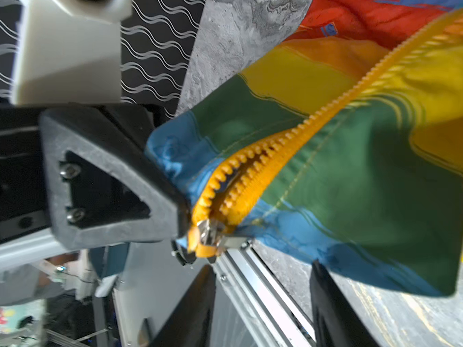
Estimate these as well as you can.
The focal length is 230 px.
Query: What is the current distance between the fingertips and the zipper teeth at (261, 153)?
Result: 4.8 cm.
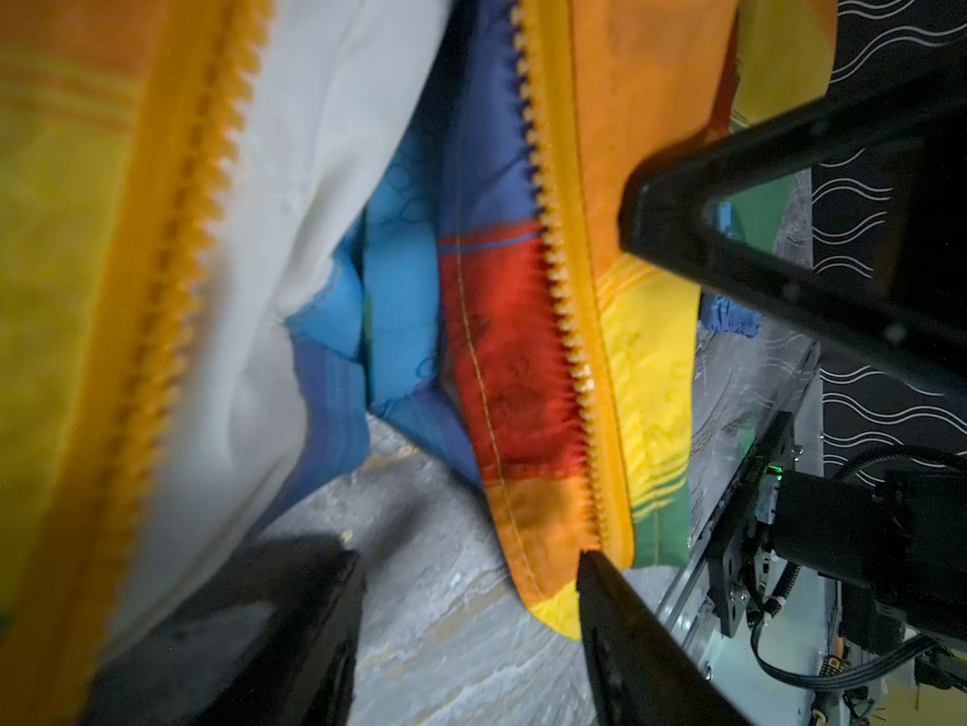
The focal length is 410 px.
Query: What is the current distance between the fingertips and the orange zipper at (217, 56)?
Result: 9.9 cm.
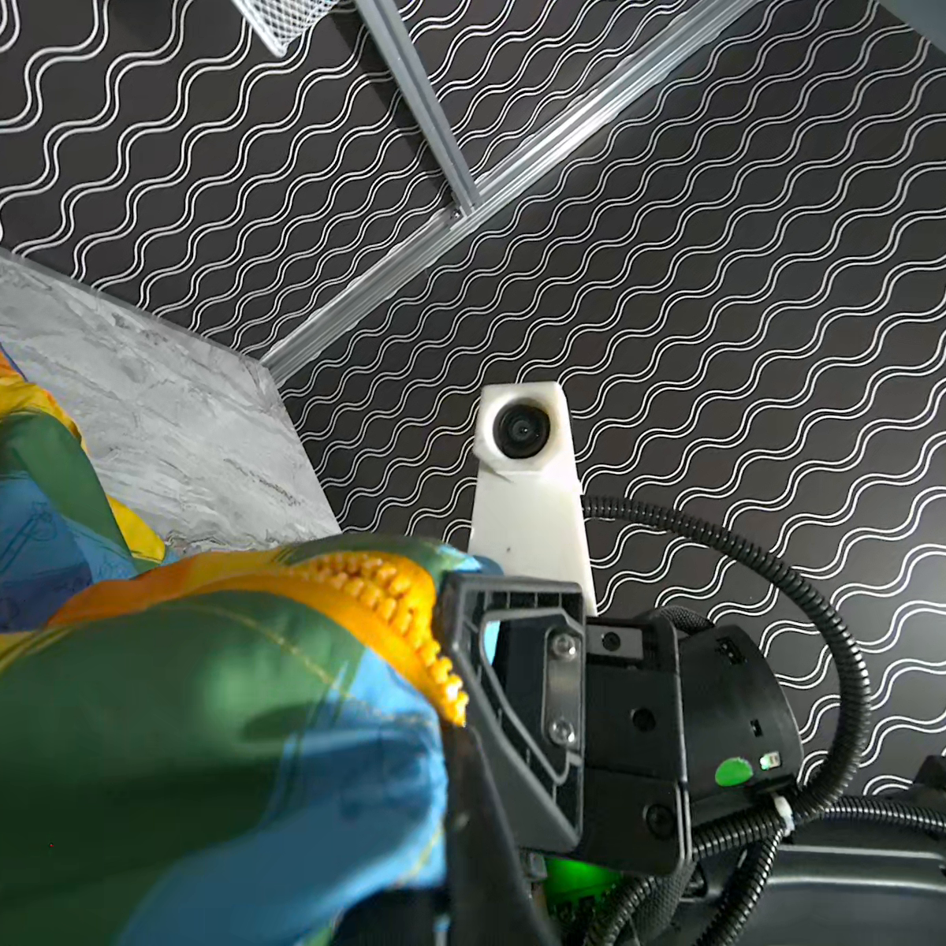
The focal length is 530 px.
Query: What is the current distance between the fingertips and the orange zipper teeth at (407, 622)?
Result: 2.2 cm.
